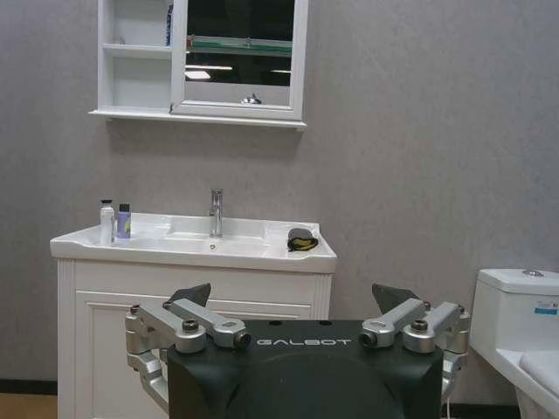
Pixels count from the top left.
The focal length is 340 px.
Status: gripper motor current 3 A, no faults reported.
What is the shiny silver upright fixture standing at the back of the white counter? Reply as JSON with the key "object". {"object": "faucet"}
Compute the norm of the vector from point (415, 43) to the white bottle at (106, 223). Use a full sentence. The distance separating point (415, 43) and the white bottle at (106, 223) is roughly 4.2 feet.
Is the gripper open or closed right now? Open, jaws wide apart
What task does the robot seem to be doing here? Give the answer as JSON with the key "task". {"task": "possibly tidying or handling items in a bathroom; nothing is held yet"}
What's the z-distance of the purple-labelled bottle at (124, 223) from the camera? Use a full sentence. The purple-labelled bottle at (124, 223) sits 3.9 feet from the camera.
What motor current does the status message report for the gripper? 3 A
